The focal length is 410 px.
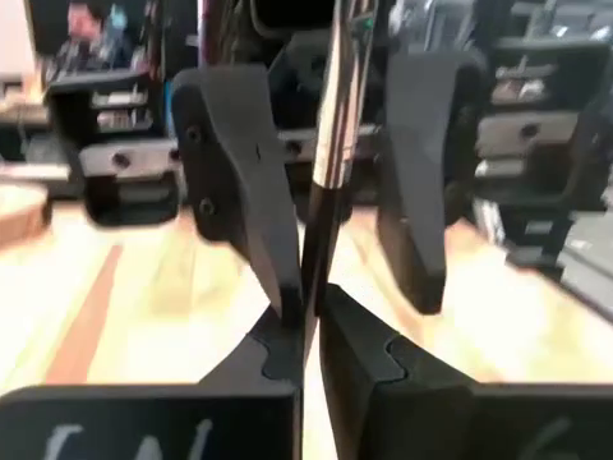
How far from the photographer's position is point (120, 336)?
30.8 cm

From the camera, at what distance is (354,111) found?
78 mm

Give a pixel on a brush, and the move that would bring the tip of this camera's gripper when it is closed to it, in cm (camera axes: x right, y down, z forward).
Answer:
(328, 141), offset (0.3, -3.7, -3.0)

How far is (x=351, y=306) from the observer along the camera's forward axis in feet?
0.30

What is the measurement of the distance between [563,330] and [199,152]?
1.276 feet

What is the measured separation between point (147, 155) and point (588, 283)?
270.3cm

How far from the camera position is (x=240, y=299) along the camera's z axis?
373 mm

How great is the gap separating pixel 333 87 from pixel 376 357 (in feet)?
0.16

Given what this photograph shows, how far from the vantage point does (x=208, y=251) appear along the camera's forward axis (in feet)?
1.50

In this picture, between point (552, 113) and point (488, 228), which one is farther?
point (488, 228)

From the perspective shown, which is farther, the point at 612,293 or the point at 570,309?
the point at 612,293

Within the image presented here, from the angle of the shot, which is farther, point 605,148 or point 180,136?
point 605,148

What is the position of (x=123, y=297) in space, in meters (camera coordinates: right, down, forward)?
(-0.164, 0.060, 0.357)

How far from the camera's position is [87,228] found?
0.48 metres

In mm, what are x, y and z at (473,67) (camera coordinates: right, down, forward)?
(48, -48, 125)

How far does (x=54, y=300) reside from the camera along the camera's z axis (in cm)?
33.9

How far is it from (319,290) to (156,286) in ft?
1.05

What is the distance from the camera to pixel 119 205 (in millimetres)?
156
